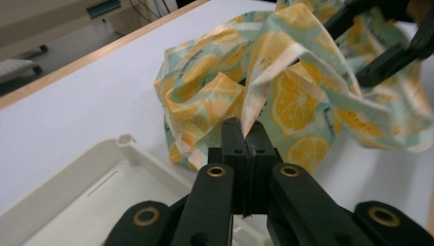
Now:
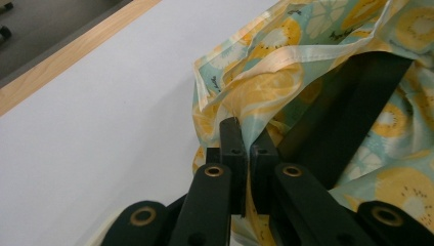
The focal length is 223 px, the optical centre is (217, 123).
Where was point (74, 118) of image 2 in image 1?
[79, 98]
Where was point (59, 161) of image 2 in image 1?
[63, 125]
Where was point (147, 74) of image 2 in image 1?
[142, 70]
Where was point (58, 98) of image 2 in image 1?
[70, 86]
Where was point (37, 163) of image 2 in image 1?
[45, 126]
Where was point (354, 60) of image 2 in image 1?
hidden
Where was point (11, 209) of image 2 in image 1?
[20, 155]
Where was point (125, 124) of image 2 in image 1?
[118, 101]
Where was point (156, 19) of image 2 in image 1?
[154, 36]
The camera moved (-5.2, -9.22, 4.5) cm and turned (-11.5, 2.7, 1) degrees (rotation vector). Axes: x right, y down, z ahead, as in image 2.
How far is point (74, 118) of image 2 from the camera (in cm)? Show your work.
Match in image 1: (79, 98)
Lens distortion: small
With the camera's turn undone = (79, 98) rotated by (11.5, -2.7, -1) degrees = (57, 52)
Disparity in y = 52 − 118 = -66 px
Pixels from centre = 52 − 123 = -71 px
Depth = (focal length × move down − pixels from centre × move ahead) ÷ disparity = (223 × (-9.22) − (-71) × 4.5) ÷ (-66) = (-2056.06 − (-319.5)) ÷ (-66) = -1736.56 ÷ (-66) = 26.3 cm
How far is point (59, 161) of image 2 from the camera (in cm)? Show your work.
Match in image 1: (63, 125)
Lens distortion: small
With the camera's turn undone = (63, 125) rotated by (11.5, -2.7, -1) degrees = (44, 82)
Disparity in y = 82 − 161 = -79 px
Pixels from centre = 82 − 123 = -41 px
Depth = (focal length × move down − pixels from centre × move ahead) ÷ disparity = (223 × (-9.22) − (-41) × 4.5) ÷ (-79) = (-2056.06 − (-184.5)) ÷ (-79) = -1871.56 ÷ (-79) = 23.7 cm
